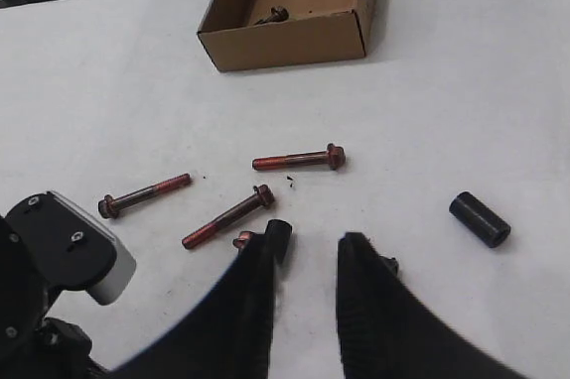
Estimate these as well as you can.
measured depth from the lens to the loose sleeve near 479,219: 29.5 cm.
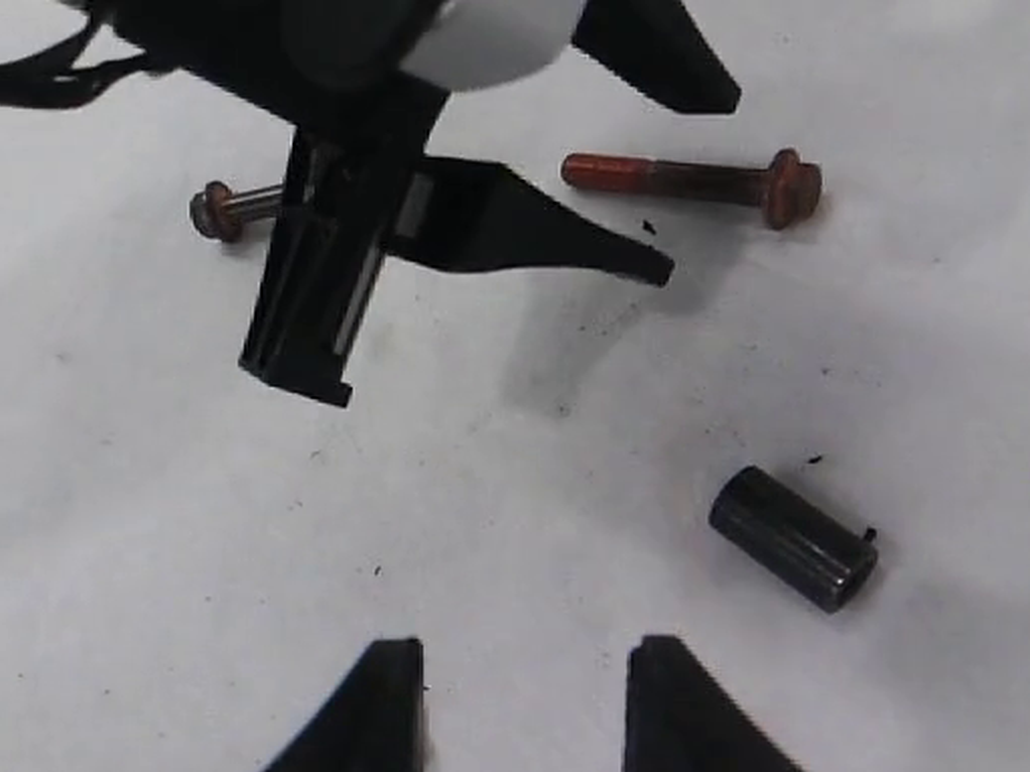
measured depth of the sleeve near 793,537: 21.6 cm.
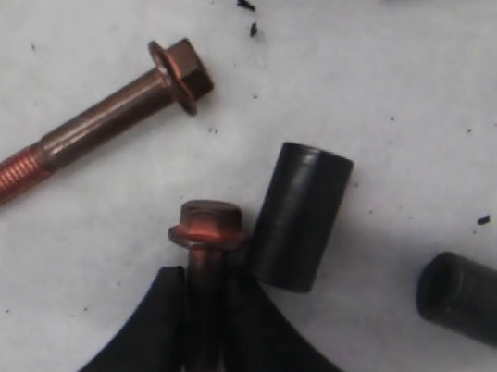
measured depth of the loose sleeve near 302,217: 10.3 cm.
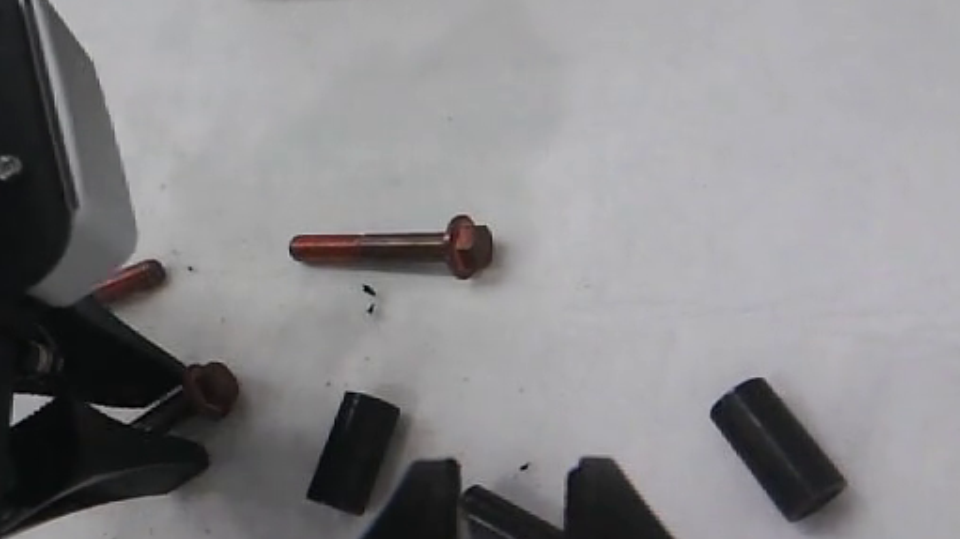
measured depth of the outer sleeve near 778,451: 23.0 cm.
